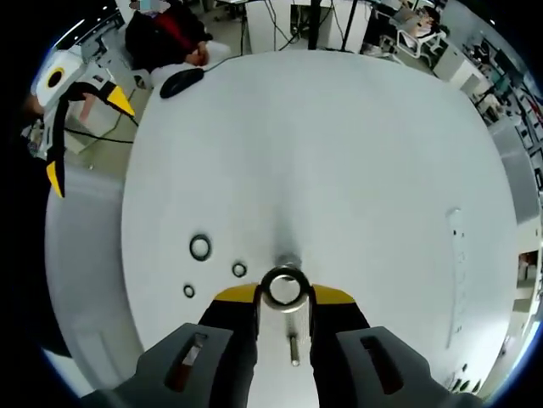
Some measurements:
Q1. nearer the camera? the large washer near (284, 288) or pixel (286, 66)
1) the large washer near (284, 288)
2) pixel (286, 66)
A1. 1) the large washer near (284, 288)

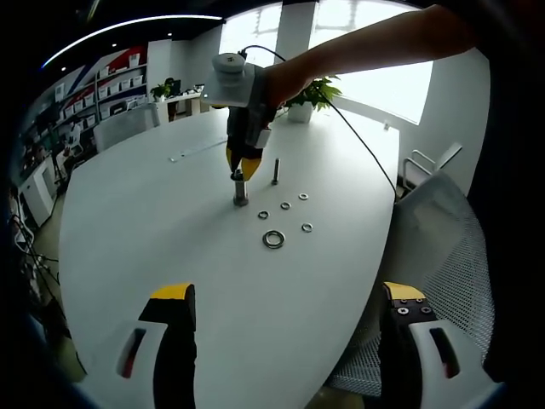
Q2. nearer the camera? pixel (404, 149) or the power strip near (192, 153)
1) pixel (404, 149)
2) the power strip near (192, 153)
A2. 2) the power strip near (192, 153)

